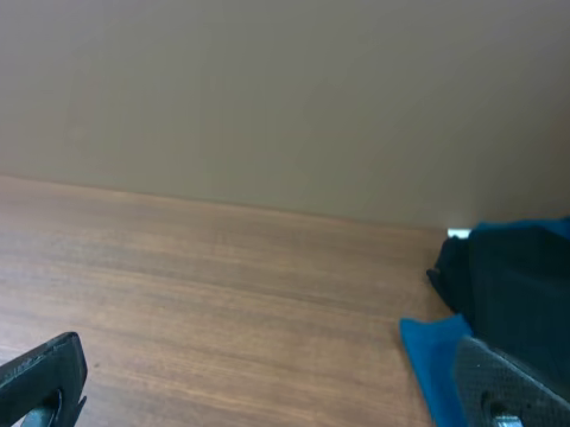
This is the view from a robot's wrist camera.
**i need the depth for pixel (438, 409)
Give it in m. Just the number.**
0.302

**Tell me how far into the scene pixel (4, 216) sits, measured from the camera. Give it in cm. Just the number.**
56.0

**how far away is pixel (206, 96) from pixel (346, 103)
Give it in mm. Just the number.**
209

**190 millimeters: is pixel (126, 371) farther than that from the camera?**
yes

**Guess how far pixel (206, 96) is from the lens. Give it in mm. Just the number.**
578

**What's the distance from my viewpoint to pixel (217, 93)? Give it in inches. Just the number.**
22.6

